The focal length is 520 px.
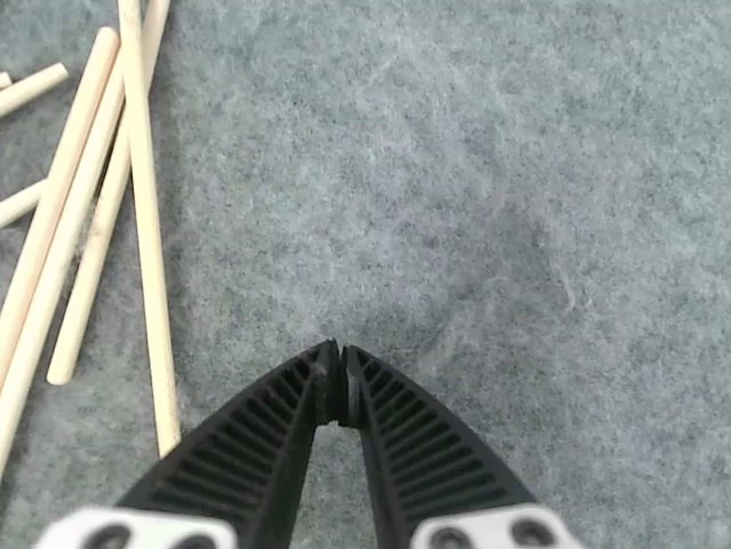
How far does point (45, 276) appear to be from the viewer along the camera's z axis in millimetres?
138

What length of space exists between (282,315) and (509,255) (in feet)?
0.271

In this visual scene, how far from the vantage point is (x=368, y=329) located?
166mm

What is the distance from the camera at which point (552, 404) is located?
178 millimetres

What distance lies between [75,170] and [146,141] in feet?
0.067

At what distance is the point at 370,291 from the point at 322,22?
0.094 meters

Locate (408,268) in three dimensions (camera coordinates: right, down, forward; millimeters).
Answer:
(16, 0, 174)

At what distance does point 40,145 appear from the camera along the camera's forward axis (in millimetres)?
148

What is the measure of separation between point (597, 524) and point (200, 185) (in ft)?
0.560

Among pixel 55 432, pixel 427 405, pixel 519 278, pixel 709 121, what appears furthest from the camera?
pixel 709 121

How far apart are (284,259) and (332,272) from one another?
0.016 meters

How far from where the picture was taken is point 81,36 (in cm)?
15.6

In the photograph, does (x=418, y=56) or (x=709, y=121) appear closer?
(x=418, y=56)

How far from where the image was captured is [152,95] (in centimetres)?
16.0

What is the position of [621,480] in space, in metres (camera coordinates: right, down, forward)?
(0.090, 0.073, 0.180)

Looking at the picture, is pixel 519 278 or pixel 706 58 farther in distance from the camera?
pixel 706 58

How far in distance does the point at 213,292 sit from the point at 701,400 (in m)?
0.180

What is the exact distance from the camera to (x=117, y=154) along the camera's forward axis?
0.148 meters

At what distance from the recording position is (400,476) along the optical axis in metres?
0.088

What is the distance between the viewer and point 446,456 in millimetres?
92

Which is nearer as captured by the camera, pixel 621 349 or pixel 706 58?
pixel 621 349

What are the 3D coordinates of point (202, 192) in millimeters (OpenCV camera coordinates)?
(-48, -23, 159)

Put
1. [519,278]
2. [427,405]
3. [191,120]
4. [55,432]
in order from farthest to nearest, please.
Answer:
[519,278], [191,120], [55,432], [427,405]
